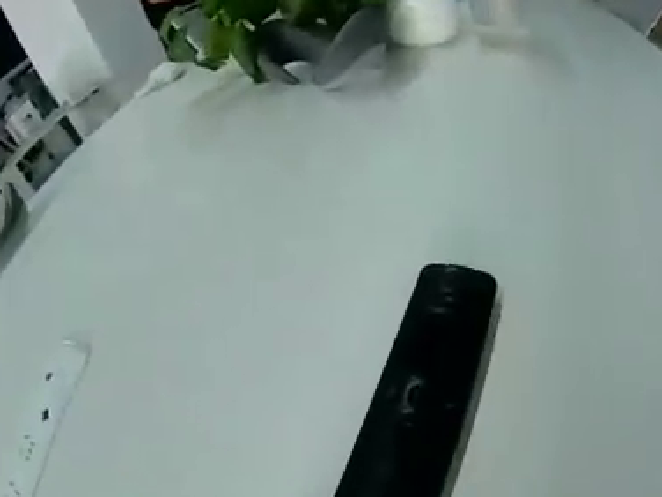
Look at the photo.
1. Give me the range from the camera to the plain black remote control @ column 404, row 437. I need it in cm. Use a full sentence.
From where the picture was taken, the plain black remote control @ column 404, row 437 is about 12.9 centimetres away.
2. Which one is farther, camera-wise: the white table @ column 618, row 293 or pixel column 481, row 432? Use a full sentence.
Of the white table @ column 618, row 293 and pixel column 481, row 432, the more remote from the camera is the white table @ column 618, row 293.
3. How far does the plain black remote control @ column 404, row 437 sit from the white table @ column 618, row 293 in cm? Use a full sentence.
distance from the white table @ column 618, row 293 to the plain black remote control @ column 404, row 437 is roughly 13.8 centimetres
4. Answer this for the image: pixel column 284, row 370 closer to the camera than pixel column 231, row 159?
Yes
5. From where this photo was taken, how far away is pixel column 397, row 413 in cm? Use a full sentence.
The camera is separated from pixel column 397, row 413 by 13.7 centimetres.
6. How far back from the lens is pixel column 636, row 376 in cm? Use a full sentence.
The camera is separated from pixel column 636, row 376 by 12.2 centimetres.
